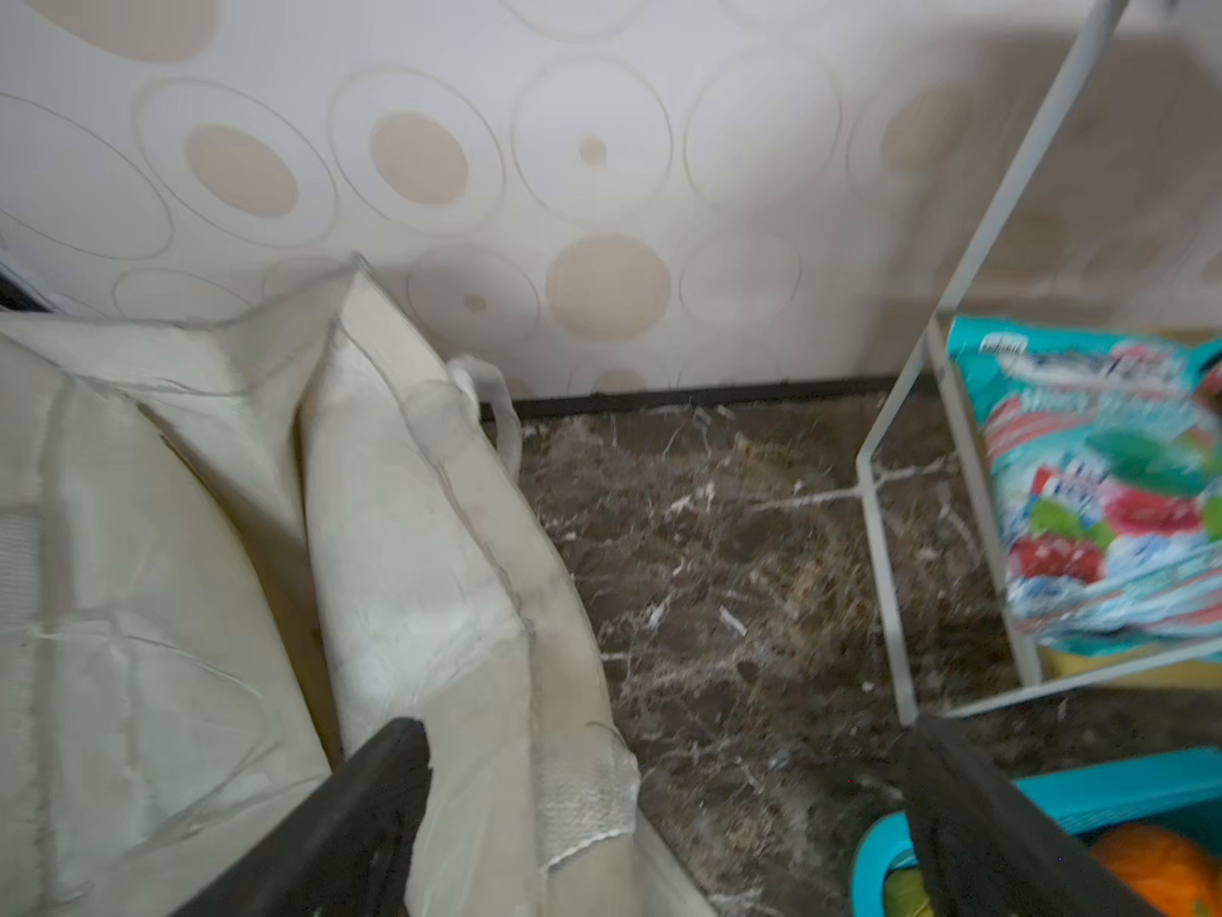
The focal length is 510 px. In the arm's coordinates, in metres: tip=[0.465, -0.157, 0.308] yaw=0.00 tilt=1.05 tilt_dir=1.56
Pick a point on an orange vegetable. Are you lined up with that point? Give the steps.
Orange vegetable: at (1160, 864)
Where the gripper would land, going straight down: (653, 808)
Error right in the image ≈ 0.274 m
Error up in the image ≈ -0.030 m
Image right, in the arm's axes = (cos(yaw), sin(yaw)) = (cos(0.00), sin(0.00)) = (1.000, 0.000)
Image up, in the arm's axes = (-sin(yaw), cos(yaw)) = (0.000, 1.000)
Move = error right · image right + error up · image up = 0.274 · (1.000, 0.000) + (-0.030) · (0.000, 1.000) = (0.274, -0.030) m
Goal = tip + move = (0.465, -0.157) + (0.274, -0.030) = (0.739, -0.187) m
Length of the move = √(0.274² + (-0.030)²) = 0.276 m
Lined up (within 0.02 m)? 0.276 ≥ 0.02, so no
